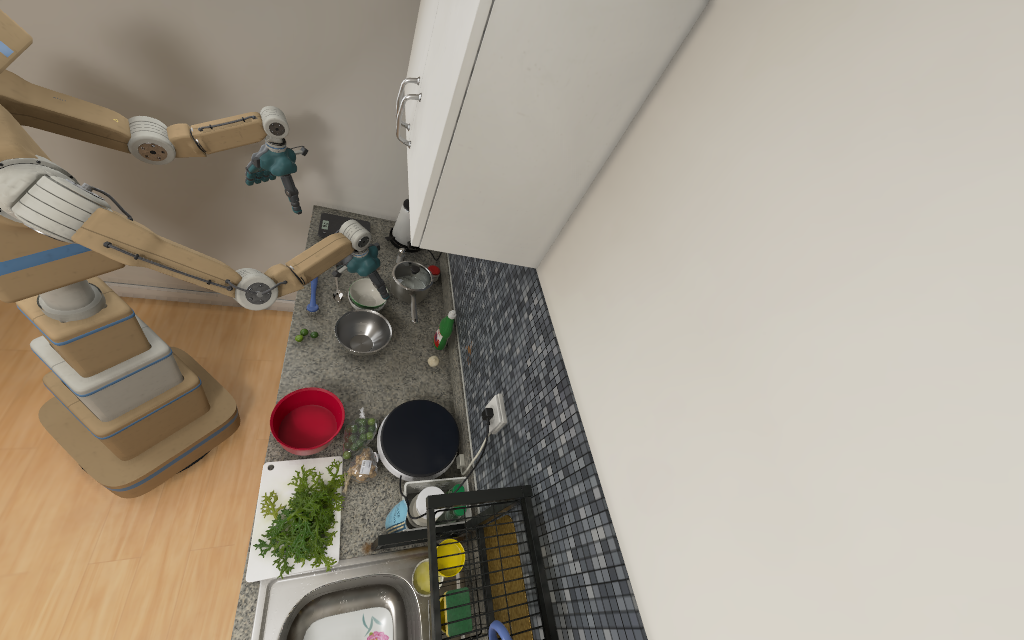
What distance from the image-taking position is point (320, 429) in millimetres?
1214

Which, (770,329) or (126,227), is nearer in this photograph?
(770,329)

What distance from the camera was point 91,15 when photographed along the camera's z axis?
3.759ft

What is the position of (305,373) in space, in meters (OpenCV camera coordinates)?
(-0.724, 0.188, 1.304)

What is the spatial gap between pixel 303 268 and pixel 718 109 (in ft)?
3.44

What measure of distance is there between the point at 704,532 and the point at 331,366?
1261 mm

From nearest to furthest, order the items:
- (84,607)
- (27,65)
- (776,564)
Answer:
(776,564), (27,65), (84,607)

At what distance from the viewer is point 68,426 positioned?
1.47 metres

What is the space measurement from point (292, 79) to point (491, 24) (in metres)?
1.23

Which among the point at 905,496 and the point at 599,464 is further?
the point at 599,464

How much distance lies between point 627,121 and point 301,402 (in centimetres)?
122.3

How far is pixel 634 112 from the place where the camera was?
0.69 m

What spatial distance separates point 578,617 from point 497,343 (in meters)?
0.69

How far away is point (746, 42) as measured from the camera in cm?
50.7

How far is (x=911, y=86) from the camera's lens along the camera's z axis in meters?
0.35

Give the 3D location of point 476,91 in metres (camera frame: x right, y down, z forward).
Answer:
(-0.058, -0.375, 0.610)

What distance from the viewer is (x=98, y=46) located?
1.21 metres

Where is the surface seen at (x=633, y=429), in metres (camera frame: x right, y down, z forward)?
(0.205, 0.184, 0.626)

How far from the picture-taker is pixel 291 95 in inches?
55.65

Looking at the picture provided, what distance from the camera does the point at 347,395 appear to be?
1.32m

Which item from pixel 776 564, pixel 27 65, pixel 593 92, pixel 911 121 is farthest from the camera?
pixel 27 65

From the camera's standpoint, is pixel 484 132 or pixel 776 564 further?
pixel 484 132

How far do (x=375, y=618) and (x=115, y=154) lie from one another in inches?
77.09
